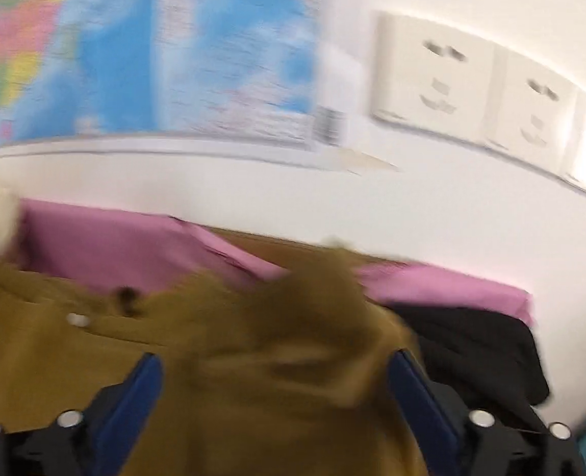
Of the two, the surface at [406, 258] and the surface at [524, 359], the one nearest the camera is the surface at [524, 359].
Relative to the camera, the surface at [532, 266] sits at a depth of 0.262m.
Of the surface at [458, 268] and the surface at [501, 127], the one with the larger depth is the surface at [458, 268].
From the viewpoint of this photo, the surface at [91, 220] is 0.286m away.
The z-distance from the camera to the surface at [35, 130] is 0.259m.
